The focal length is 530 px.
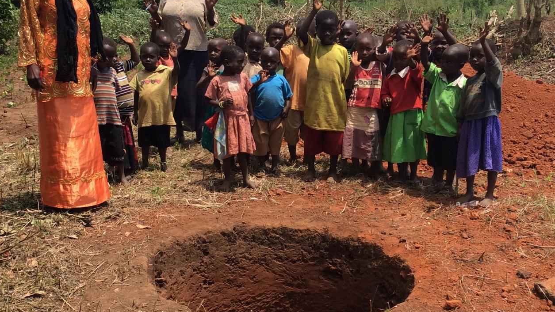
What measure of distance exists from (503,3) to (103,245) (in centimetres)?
1480

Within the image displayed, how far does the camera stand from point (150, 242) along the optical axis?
415 centimetres

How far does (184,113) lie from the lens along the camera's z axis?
6.46m

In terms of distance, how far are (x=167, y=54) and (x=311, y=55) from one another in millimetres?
1731

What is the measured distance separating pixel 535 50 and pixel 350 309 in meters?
6.87

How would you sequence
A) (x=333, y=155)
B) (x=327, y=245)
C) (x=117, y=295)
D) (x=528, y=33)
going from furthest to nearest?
(x=528, y=33)
(x=333, y=155)
(x=327, y=245)
(x=117, y=295)

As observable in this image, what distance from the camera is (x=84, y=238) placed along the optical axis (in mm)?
4135

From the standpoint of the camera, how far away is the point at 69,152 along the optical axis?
4.27m

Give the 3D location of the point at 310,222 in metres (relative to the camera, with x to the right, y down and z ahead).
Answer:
(0.29, 0.59, 4.69)

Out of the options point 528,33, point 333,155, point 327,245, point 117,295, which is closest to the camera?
point 117,295

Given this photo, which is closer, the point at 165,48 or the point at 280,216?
the point at 280,216

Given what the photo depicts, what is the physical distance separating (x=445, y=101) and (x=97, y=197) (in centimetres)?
323

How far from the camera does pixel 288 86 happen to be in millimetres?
5436

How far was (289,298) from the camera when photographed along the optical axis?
16.4 ft

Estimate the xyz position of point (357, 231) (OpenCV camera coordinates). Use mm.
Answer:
(674, 642, 4471)

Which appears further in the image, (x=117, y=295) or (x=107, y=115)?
(x=107, y=115)

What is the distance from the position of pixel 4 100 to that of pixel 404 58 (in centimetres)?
661

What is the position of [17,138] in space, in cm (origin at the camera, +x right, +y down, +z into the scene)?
(-337, -23, 685)

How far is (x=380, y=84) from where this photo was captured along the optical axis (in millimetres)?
5238

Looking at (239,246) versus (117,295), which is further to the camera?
(239,246)

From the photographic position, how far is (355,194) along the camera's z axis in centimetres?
515

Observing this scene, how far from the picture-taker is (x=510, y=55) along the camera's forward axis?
9616 mm

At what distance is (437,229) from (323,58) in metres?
2.00
